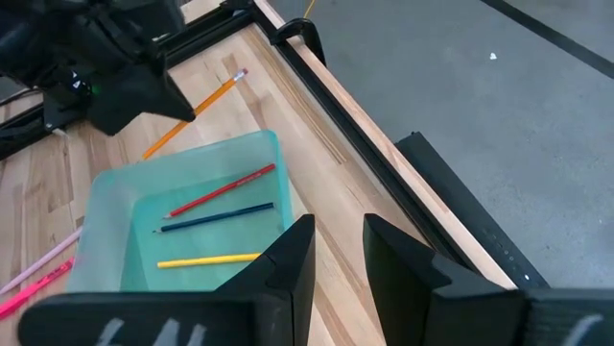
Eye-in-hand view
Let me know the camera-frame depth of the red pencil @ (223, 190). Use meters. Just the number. 0.440
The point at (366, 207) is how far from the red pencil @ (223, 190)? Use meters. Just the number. 0.201
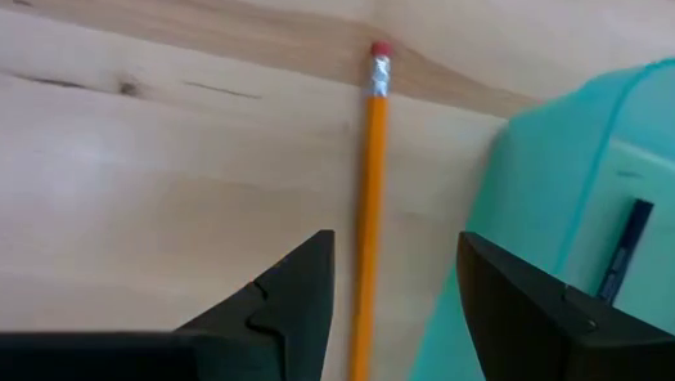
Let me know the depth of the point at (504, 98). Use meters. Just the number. 0.158
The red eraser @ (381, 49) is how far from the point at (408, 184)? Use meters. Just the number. 0.051
